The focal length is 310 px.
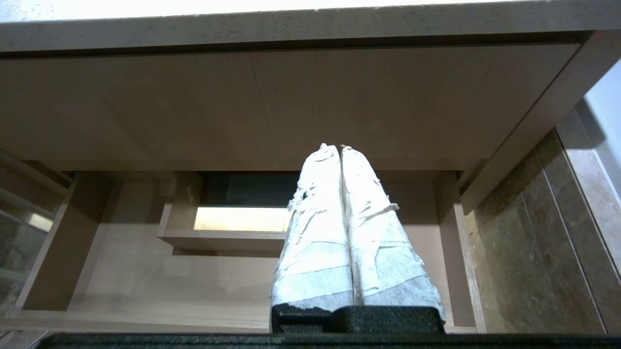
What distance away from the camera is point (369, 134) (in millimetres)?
529

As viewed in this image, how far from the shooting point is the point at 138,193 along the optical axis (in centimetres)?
84.1

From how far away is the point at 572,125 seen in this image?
518 millimetres

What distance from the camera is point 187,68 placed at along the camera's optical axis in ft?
1.355

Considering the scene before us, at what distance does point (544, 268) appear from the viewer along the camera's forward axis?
54.9 centimetres

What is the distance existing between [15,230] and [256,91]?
72.4cm

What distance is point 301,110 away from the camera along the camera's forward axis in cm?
48.2

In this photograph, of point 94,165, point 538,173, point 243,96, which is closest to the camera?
point 243,96

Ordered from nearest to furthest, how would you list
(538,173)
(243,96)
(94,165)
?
(243,96) → (538,173) → (94,165)

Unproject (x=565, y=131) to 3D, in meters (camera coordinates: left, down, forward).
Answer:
(-0.425, -0.074, 0.514)

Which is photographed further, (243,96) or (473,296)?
(473,296)

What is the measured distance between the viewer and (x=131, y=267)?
756 millimetres

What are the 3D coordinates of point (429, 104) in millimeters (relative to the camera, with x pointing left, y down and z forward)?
(-176, -105, 461)

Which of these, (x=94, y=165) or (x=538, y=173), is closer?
(x=538, y=173)

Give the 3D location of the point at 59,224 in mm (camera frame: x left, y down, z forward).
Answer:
(562, 109, 696)

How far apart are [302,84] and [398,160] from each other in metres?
0.268

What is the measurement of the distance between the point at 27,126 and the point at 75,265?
0.365 meters

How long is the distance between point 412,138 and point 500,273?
411 mm

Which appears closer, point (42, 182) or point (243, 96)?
point (243, 96)

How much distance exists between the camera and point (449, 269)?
687 mm

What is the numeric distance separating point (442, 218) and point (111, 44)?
0.703 metres

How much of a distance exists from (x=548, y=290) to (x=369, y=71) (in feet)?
1.613

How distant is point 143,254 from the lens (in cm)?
76.8
